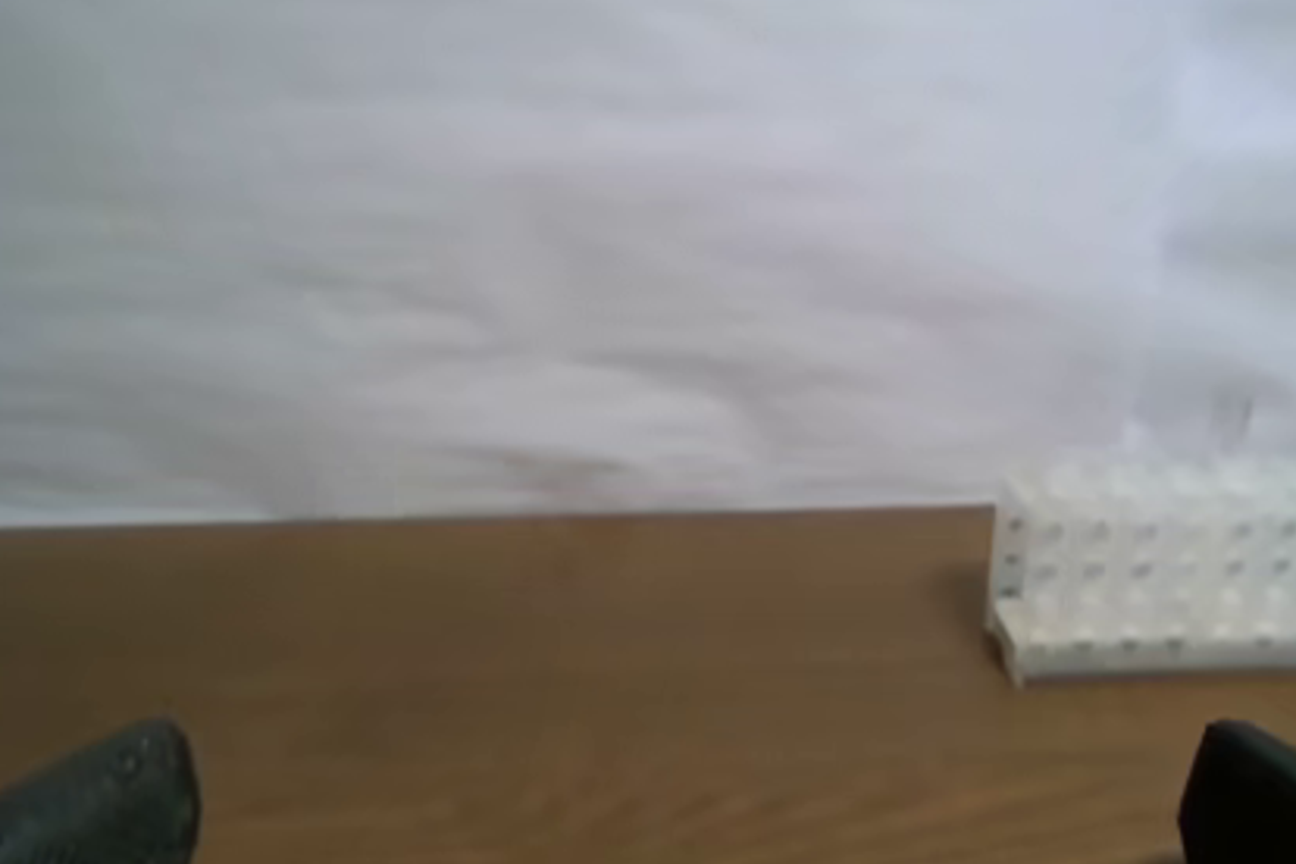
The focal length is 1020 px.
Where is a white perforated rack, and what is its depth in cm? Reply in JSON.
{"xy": [1216, 561], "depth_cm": 47.1}
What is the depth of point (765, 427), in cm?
64.6
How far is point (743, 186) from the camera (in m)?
0.589
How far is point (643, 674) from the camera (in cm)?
49.4
